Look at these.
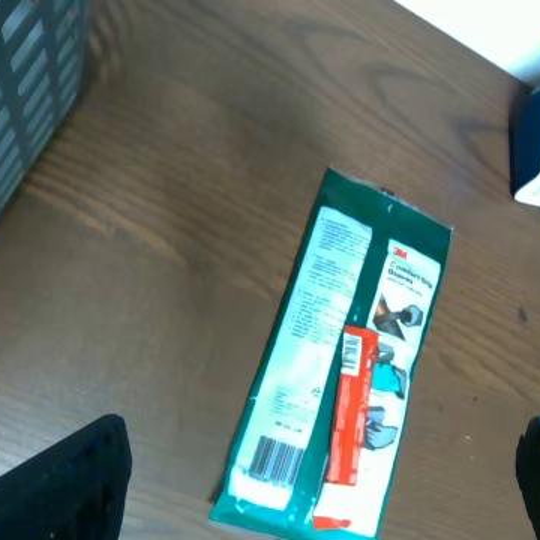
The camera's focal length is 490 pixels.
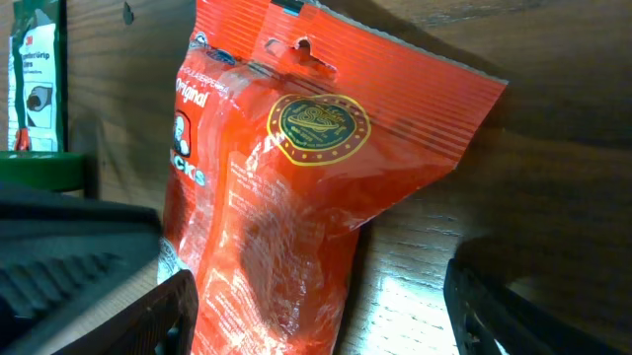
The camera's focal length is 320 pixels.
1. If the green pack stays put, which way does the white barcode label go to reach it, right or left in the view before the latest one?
right
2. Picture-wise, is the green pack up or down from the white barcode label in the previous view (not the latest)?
up
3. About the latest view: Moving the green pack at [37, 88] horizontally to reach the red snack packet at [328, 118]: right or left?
right
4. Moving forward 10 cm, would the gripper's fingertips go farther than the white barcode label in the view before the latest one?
No
